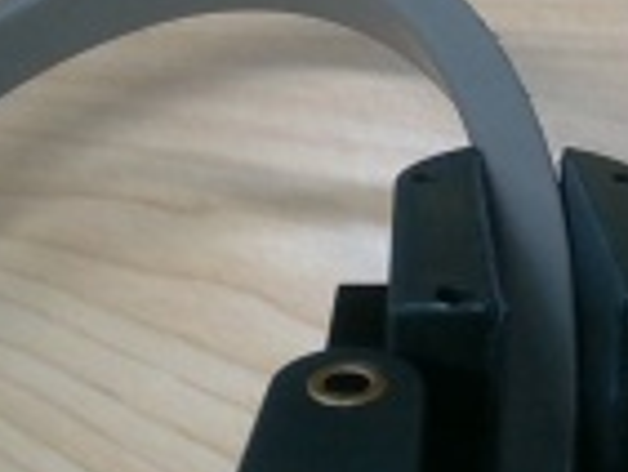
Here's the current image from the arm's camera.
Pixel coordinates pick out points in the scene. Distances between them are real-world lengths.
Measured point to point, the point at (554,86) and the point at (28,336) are 4.9 inches apart.
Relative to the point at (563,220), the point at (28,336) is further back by 4.9 inches.
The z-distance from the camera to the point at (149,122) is 9.4 inches.
